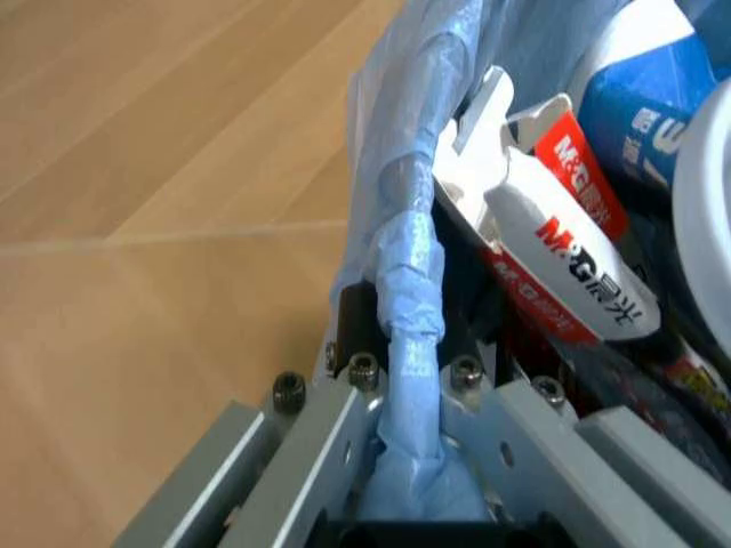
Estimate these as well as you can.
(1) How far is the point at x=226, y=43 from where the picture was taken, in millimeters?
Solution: It's about 629mm away.
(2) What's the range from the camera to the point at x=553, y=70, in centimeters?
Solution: 13.3cm.
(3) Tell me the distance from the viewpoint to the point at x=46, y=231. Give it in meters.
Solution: 0.474m, roughly.
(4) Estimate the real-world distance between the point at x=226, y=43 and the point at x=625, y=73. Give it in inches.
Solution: approx 25.5in
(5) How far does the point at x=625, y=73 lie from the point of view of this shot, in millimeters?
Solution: I'd estimate 121mm.
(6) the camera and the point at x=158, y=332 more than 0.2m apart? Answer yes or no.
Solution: Yes.
